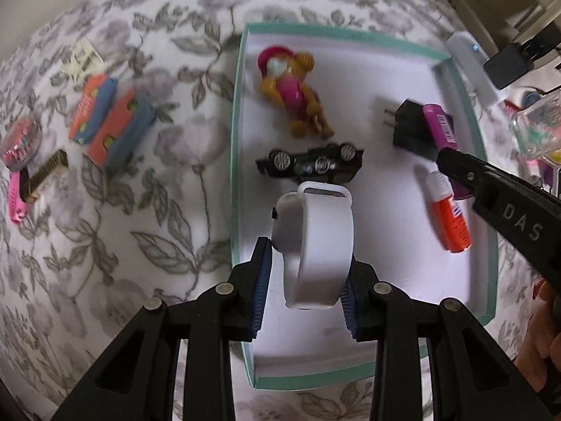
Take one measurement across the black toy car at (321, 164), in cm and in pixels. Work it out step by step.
Actual size ≈ 6.9 cm
Endpoints: (258, 171), (362, 161)
Size in the image = √((362 − 258)² + (171 − 161)²) = 104 px
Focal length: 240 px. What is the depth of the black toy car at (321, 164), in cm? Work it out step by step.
Depth = focal length × actual size ÷ size in the image = 240 × 6.9 ÷ 104 = 15.9 cm
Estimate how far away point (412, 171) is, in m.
0.195
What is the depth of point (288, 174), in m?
0.150
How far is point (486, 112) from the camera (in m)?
0.237
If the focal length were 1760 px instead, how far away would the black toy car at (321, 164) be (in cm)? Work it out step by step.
Depth = focal length × actual size ÷ size in the image = 1760 × 6.9 ÷ 104 = 116.8 cm
